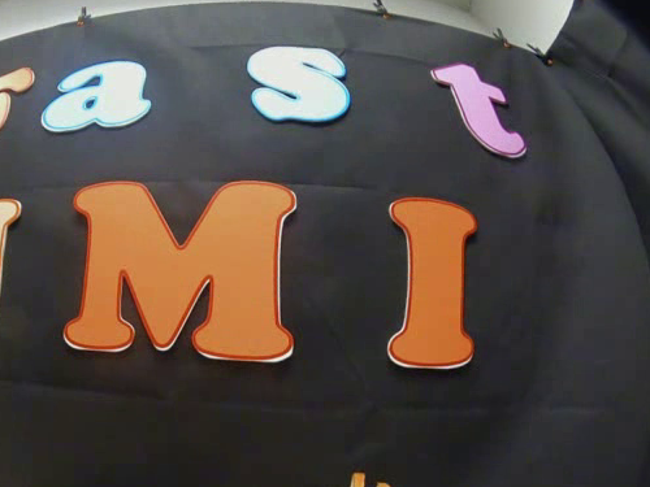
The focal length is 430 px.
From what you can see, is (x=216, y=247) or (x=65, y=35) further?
(x=65, y=35)

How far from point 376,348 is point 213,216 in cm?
32.1

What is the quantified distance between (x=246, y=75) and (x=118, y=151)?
31.7 cm

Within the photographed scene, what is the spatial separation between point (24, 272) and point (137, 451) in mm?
375

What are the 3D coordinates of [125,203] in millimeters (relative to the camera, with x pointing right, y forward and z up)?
(-304, 605, 81)

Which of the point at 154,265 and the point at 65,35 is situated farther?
the point at 65,35

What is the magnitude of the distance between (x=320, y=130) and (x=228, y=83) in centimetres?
21.5

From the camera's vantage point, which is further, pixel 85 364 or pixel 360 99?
pixel 360 99

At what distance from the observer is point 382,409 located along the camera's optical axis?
1.791ft

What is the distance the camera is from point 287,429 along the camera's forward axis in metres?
0.52

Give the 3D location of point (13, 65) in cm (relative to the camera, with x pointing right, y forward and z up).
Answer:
(-67.8, 76.7, 57.9)

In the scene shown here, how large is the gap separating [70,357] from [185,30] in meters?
0.87

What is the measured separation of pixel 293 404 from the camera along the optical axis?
0.53 m

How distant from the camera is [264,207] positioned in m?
0.64

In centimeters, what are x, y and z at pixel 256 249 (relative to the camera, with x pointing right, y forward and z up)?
(-9.9, 60.5, -1.1)

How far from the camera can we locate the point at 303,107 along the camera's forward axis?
2.504 feet

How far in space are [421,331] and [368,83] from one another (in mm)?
556

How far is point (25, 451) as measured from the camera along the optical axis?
1.408ft

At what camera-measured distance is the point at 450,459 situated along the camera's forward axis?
0.54m

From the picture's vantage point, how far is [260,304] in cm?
57.2

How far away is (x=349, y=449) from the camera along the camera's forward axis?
52.2 centimetres
